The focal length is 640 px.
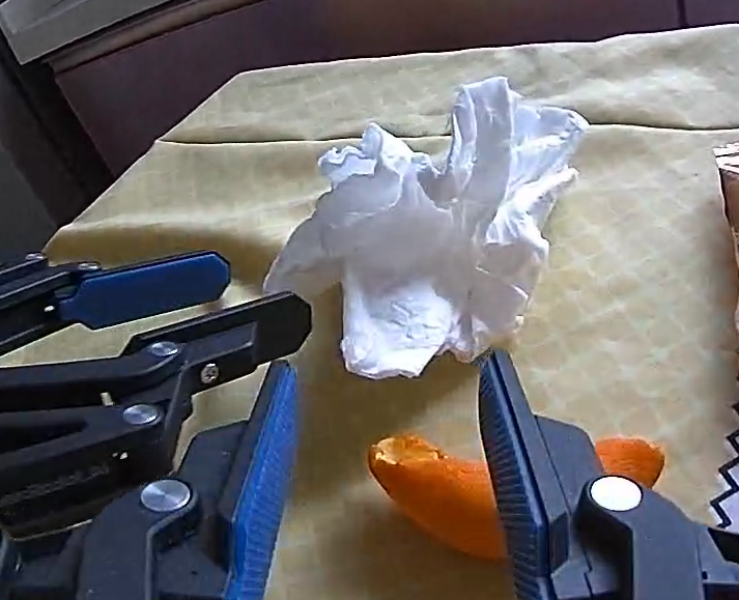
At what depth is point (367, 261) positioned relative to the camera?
0.621 ft

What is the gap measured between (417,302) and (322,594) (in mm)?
90

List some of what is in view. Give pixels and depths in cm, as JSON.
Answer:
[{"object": "tissue", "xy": [433, 251], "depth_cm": 19.3}]

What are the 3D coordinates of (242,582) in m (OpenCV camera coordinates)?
(-0.016, 0.036, 0.074)

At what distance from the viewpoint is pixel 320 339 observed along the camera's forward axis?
231mm

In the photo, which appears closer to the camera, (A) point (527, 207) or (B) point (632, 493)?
(B) point (632, 493)

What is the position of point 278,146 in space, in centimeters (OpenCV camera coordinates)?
(-5.1, -8.4, 34.2)

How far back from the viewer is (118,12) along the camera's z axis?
0.611 meters

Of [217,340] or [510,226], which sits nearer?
[217,340]

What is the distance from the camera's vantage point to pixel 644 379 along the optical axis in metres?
0.174

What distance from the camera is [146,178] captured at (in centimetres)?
37.3

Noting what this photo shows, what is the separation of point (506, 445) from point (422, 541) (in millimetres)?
79

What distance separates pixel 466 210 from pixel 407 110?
0.153 metres

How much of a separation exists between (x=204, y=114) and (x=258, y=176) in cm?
12.0

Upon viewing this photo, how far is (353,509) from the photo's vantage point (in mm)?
179

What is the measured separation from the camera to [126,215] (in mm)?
345

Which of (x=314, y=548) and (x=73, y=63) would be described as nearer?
(x=314, y=548)

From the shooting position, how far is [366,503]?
18.0 cm
